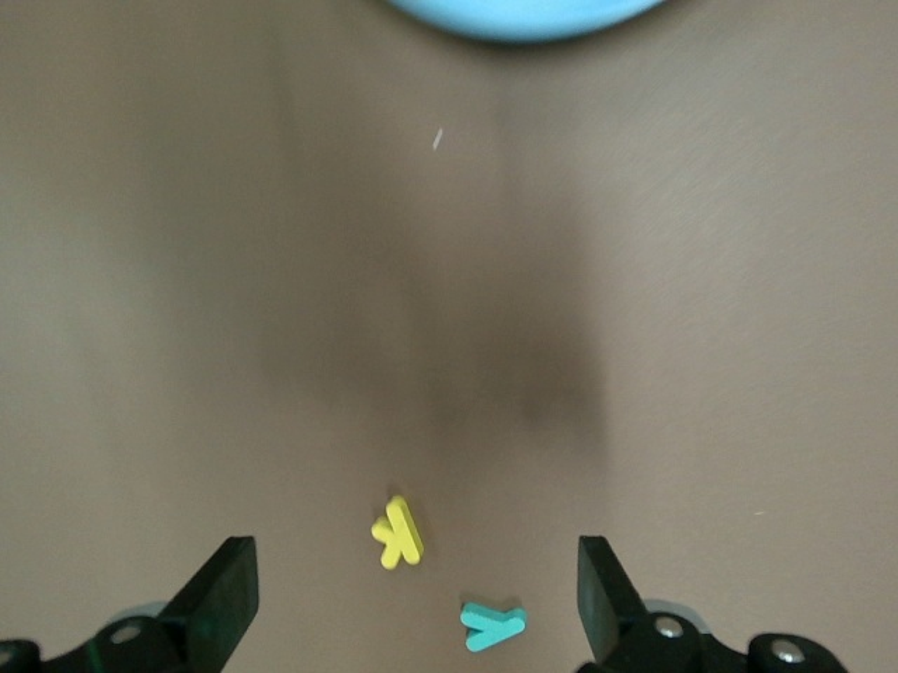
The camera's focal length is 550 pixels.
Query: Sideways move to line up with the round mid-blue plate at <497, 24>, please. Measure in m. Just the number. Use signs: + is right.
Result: 0.027
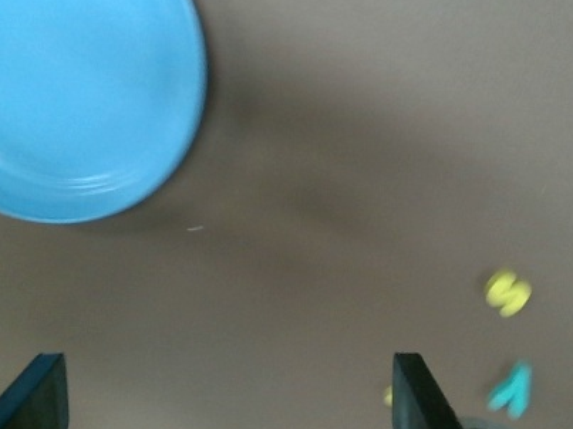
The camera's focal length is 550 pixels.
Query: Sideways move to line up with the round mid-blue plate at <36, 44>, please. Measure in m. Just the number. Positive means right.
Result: -0.129
